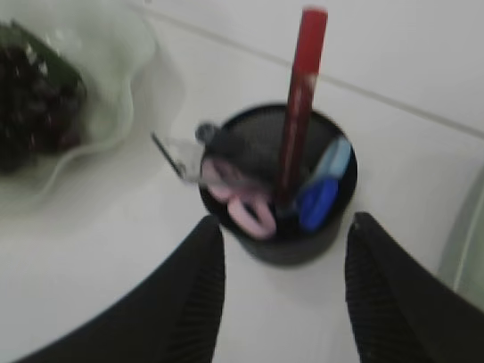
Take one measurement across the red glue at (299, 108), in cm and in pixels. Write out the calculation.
True span ≈ 1.1 cm
Edges: (287, 106), (311, 110)
Apparent span = sqrt((311 - 287)^2 + (110 - 106)^2) = 24 px
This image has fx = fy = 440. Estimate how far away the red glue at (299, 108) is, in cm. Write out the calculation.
Depth = focal length * true span / apparent span = 440 * 1.1 / 24 = 20.2 cm
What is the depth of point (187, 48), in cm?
39.8
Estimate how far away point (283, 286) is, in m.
0.30
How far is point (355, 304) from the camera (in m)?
0.11
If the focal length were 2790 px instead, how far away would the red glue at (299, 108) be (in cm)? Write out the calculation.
Depth = focal length * true span / apparent span = 2790 * 1.1 / 24 = 127.9 cm
